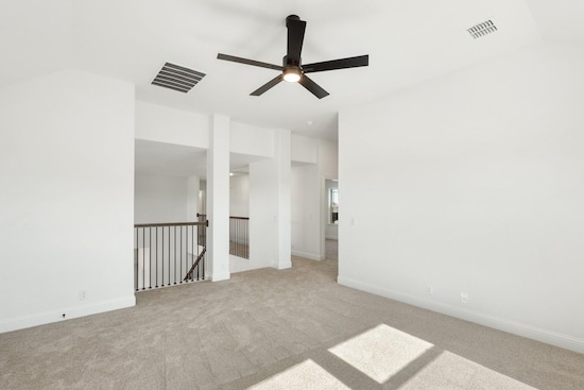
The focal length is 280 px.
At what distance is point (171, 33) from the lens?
2.81m

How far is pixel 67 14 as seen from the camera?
246 centimetres

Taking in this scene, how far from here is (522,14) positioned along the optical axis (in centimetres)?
264

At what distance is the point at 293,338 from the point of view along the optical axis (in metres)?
2.96

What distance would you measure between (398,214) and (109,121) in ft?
14.4

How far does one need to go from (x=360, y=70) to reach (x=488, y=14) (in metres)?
1.37

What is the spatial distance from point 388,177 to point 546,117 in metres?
1.91

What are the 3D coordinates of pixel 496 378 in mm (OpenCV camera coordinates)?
(1697, 1532, 2315)

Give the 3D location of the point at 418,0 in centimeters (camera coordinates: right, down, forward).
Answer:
(108, -166, 244)

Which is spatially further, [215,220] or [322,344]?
[215,220]

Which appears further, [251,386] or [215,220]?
[215,220]

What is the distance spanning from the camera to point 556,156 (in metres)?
2.96

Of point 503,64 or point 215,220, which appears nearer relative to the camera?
point 503,64

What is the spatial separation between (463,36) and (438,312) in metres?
3.33

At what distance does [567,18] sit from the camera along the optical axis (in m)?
2.58

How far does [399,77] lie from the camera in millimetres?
3833

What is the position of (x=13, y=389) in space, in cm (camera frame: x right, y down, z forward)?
(-218, 152, 205)

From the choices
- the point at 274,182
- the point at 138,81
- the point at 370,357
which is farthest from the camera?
the point at 274,182

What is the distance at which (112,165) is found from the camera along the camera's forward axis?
12.4 feet

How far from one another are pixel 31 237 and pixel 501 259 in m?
5.56

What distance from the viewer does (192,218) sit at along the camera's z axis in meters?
10.4

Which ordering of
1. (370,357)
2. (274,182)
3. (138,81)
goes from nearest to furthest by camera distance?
(370,357) → (138,81) → (274,182)

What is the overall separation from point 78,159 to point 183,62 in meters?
1.87
